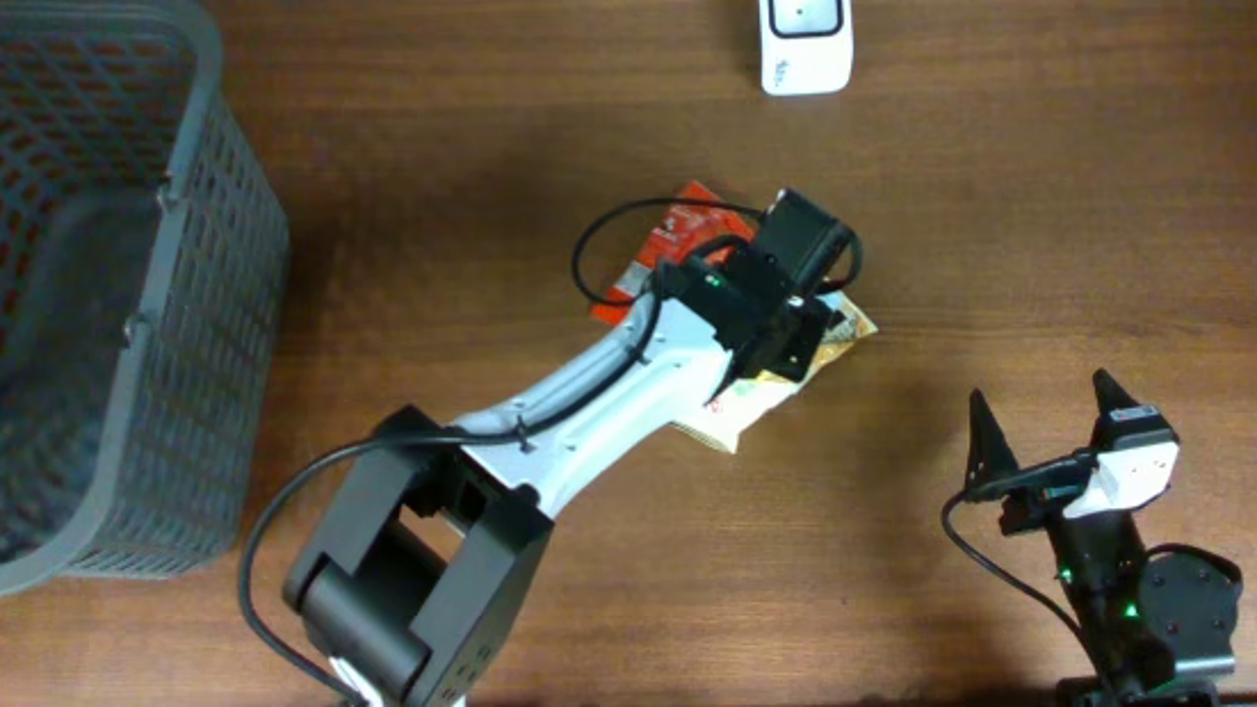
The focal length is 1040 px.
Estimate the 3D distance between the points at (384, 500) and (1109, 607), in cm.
44.4
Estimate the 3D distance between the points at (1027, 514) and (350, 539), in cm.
44.2
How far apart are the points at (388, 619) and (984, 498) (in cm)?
42.0
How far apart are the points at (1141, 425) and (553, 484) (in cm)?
45.1
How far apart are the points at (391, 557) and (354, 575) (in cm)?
2.0
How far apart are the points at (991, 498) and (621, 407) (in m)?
0.321
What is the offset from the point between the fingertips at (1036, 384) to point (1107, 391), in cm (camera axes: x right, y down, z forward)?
5.0, 0.5, -0.6
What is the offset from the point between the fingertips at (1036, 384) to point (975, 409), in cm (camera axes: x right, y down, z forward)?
-4.9, 1.7, -1.2
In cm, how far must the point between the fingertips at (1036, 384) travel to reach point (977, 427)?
5.8
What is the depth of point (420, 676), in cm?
46.5
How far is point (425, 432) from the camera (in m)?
0.470
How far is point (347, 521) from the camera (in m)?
0.469
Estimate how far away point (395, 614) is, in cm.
46.9
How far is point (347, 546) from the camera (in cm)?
47.0
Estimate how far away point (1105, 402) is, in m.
0.771
